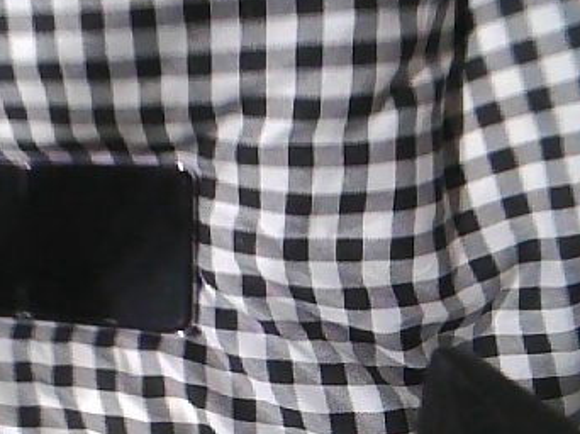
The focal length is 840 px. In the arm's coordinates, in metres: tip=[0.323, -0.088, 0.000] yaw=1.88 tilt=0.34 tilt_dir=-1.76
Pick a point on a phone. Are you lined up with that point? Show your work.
Phone: at (31, 239)
Spot straight below the gripper: (337, 174)
Gap right in the image ≈ -0.138 m
Gap up in the image ≈ -0.041 m
Image right, in the arm's axes = (cos(yaw), sin(yaw)) = (cos(1.88), sin(1.88)) = (-0.304, 0.953)
Image up, in the arm's axes = (-sin(yaw), cos(yaw)) = (-0.953, -0.304)
Move = gap right · image right + gap up · image up = -0.138 · (-0.304, 0.953) + (-0.041) · (-0.953, -0.304) = (0.081, -0.119) m
Goal = tip + move = (0.323, -0.088) + (0.081, -0.119) = (0.404, -0.207) m
Distance to move = √(0.081² + (-0.119)²) = 0.144 m
Lined up (within 0.02 m)? 0.144 ≥ 0.02, so no
